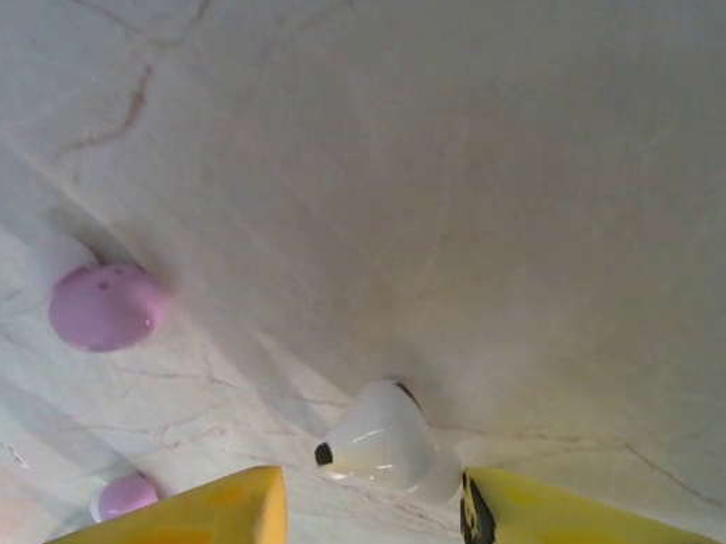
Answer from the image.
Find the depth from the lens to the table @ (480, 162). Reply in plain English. It's roughly 6.6cm from the lens.
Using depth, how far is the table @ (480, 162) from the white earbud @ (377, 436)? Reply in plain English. About 4.7cm, straight-line.
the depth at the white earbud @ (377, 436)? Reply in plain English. Depth: 8.9cm.
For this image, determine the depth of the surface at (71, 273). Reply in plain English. I'd say 9.8cm.
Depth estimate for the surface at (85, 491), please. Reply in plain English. It's roughly 17.6cm from the lens.
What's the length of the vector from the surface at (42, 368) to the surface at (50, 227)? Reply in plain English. I'd say 5.2cm.
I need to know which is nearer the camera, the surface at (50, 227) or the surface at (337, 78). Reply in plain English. The surface at (337, 78) is nearer the lens.
